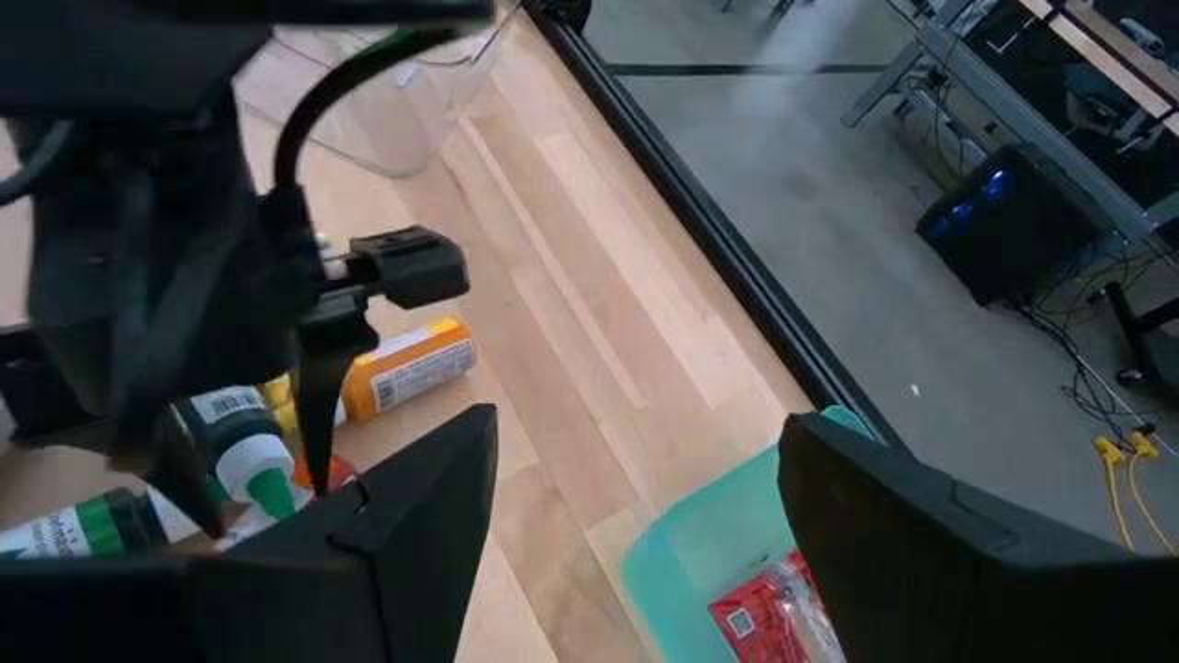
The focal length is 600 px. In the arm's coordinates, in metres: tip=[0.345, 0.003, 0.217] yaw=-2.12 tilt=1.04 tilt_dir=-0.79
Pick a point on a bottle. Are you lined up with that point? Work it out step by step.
Bottle: pixel (120, 523)
Going straight down, the gripper lands at: (426, 636)
Gap right in the picture ≈ -0.132 m
Gap up in the picture ≈ 0.027 m
Picture right, in the arm's axes = (cos(yaw), sin(yaw)) = (cos(-2.12), sin(-2.12)) = (-0.522, -0.853)
Picture up, in the arm's axes = (-sin(yaw), cos(yaw)) = (0.853, -0.522)
Move = gap right × picture right + gap up × picture up = -0.132 × (-0.522, -0.853) + 0.027 × (0.853, -0.522) = (0.092, 0.099) m
Goal = tip + move = (0.345, 0.003) + (0.092, 0.099) = (0.437, 0.102) m
Distance to move = √(0.092² + 0.099²) = 0.135 m
Lined up (within 0.02 m)? 0.135 ≥ 0.02, so no
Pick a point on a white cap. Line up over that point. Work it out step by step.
White cap: pixel (260, 453)
Going straight down, the gripper lands at: (426, 636)
Gap right in the picture ≈ -0.088 m
Gap up in the picture ≈ 0.058 m
Picture right, in the arm's axes = (cos(yaw), sin(yaw)) = (cos(-2.12), sin(-2.12)) = (-0.522, -0.853)
Picture up, in the arm's axes = (-sin(yaw), cos(yaw)) = (0.853, -0.522)
Move = gap right × picture right + gap up × picture up = -0.088 × (-0.522, -0.853) + 0.058 × (0.853, -0.522) = (0.095, 0.045) m
Goal = tip + move = (0.345, 0.003) + (0.095, 0.045) = (0.440, 0.048) m
Distance to move = √(0.095² + 0.045²) = 0.105 m
Lined up before moving (within 0.02 m)? 0.105 ≥ 0.02, so no
